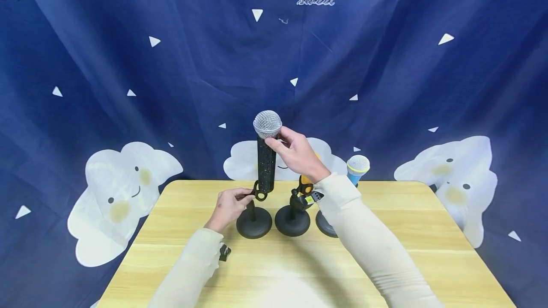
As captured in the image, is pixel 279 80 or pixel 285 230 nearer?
pixel 279 80

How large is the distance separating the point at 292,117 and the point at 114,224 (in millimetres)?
602

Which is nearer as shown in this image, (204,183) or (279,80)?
(279,80)

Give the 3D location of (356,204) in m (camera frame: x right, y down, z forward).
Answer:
(0.133, 0.093, 0.332)

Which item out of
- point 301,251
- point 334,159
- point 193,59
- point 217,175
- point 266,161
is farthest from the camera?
point 217,175

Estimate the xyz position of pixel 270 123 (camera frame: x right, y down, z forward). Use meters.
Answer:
(-0.010, -0.059, 0.350)

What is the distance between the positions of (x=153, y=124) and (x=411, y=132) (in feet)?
2.647

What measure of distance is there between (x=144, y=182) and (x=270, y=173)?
0.505m

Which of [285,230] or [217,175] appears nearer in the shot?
[285,230]

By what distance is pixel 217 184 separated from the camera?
782 millimetres

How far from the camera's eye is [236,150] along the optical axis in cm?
70.3

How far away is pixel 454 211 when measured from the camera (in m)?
0.647

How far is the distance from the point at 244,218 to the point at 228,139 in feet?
0.942

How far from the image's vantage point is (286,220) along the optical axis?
639mm

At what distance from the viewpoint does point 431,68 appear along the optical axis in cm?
47.2

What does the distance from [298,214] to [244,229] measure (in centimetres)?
17.8

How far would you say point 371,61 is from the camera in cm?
45.8

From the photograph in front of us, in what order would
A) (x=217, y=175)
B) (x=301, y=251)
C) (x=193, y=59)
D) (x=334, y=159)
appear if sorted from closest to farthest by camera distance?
(x=193, y=59) → (x=301, y=251) → (x=334, y=159) → (x=217, y=175)

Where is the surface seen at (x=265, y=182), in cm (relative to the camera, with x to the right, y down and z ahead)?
(-2.5, 7.6, 47.0)

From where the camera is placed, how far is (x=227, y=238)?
0.609 meters

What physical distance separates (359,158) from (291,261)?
1.185ft

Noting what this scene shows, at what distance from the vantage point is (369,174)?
76.0 centimetres

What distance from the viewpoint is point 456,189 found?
0.640 meters
